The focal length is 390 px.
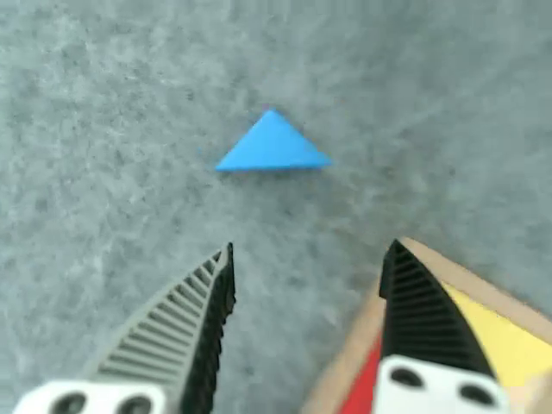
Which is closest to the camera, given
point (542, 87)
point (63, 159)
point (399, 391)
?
point (399, 391)

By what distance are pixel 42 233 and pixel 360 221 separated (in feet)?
0.442

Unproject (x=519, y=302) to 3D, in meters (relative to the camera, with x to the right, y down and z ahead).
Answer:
(0.117, 0.044, 0.186)

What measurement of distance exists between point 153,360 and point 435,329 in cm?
6.2

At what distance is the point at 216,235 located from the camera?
0.553 feet

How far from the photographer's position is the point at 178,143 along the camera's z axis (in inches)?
6.51

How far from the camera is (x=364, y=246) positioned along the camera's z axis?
0.180 m

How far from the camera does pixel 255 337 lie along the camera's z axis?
17.3 cm

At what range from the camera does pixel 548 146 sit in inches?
7.70

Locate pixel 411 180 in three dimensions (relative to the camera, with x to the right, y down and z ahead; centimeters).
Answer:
(6.5, -1.4, 18.3)

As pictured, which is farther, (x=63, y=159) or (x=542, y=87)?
(x=542, y=87)

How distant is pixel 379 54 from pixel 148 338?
0.157 metres

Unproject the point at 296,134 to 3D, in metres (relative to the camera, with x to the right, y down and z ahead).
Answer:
(0.010, -0.033, 0.171)

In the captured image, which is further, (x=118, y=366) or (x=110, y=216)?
(x=110, y=216)

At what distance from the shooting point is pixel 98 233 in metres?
0.161

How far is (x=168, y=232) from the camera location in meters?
0.165

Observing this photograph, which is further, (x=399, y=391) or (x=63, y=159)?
(x=63, y=159)

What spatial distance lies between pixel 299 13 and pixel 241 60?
3.5cm

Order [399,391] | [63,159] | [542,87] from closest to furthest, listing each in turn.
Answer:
[399,391] < [63,159] < [542,87]

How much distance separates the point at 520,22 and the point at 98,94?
20.3cm

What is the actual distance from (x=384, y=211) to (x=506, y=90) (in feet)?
0.286

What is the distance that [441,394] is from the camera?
0.071 metres

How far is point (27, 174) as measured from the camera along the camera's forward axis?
15.6 cm
